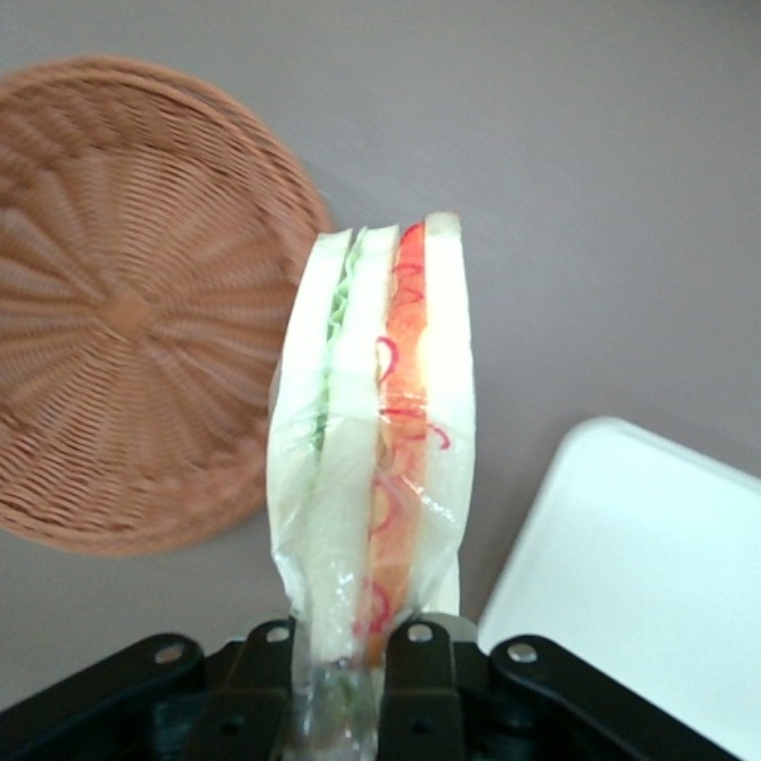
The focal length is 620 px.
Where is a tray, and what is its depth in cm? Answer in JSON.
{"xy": [693, 585], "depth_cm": 42.4}
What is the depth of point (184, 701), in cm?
10.5
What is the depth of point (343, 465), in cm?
14.0
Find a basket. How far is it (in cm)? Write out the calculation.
Position in the image: (92, 300)
Opposite edges: (31, 538), (148, 66)
Size in the image = sqrt((148 - 31)**2 + (538 - 66)**2) = 486 px
Physical size ~ 29.0 cm
Distance from the camera = focal length * physical size / size in the image = 620 * 29.0 / 486 = 37.0 cm
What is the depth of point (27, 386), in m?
0.408
